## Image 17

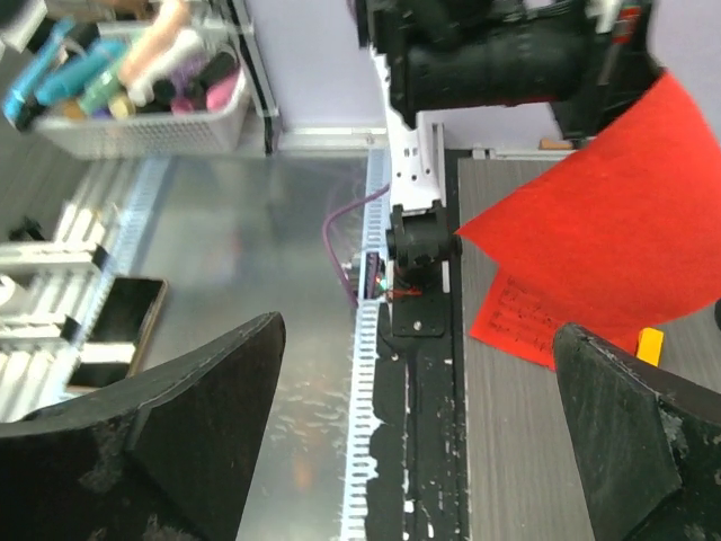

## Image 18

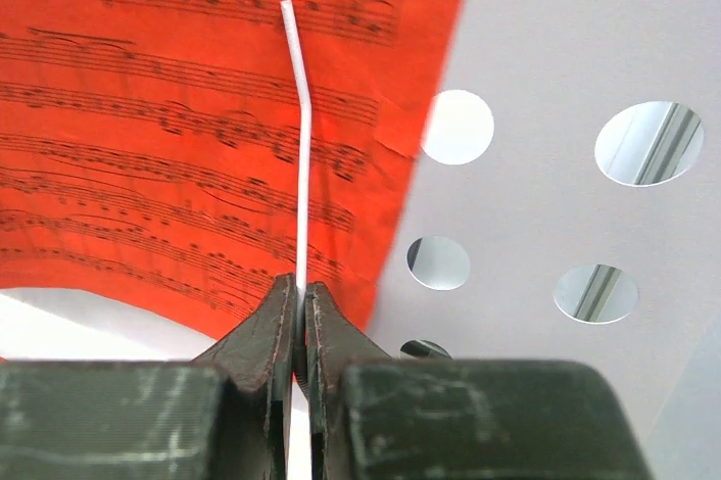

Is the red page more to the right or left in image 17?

Right.

